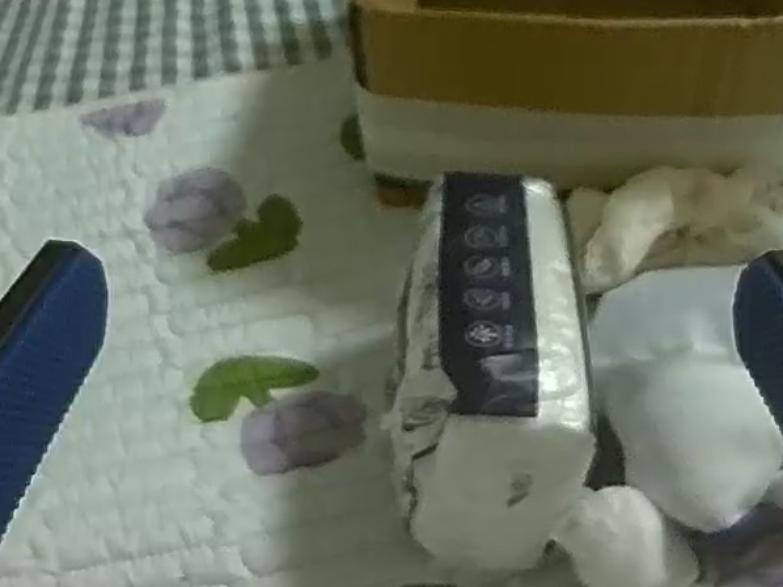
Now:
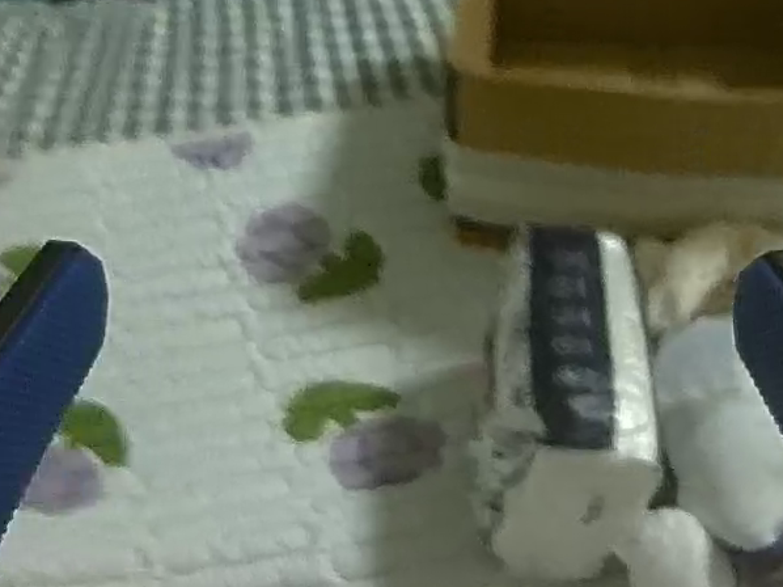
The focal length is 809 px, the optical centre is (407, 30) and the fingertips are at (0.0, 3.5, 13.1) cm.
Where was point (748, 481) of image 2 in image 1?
[705, 452]
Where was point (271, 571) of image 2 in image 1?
[174, 566]
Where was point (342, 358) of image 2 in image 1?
[255, 331]
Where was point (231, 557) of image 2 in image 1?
[129, 550]
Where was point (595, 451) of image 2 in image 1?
[514, 419]
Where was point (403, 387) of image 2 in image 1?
[323, 360]
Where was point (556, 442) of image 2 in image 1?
[469, 410]
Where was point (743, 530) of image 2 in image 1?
[701, 508]
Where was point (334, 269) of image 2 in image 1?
[247, 235]
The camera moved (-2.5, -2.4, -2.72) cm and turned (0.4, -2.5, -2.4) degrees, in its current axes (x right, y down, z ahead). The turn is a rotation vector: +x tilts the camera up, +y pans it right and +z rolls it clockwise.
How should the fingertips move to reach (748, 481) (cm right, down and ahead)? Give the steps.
In image 1: (705, 452)
Lens distortion: too large to triangulate
Depth ≈ 22.8 cm
Right of the camera ≈ 11.7 cm
Down from the camera ≈ 15.5 cm
Offset = (right, down, depth) − fingertips = (11.7, 15.5, 22.8) − (0.0, 3.5, 13.1) = (11.7, 12.0, 9.7) cm
Between the fingers? no
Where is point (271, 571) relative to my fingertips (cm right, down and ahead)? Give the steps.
In image 1: (174, 566)
Lens distortion: too large to triangulate
Depth ≈ 24.8 cm
Right of the camera ≈ -5.0 cm
Down from the camera ≈ 20.1 cm
Offset = (right, down, depth) − fingertips = (-5.0, 20.1, 24.8) − (0.0, 3.5, 13.1) = (-5.0, 16.6, 11.7) cm
Between the fingers? no
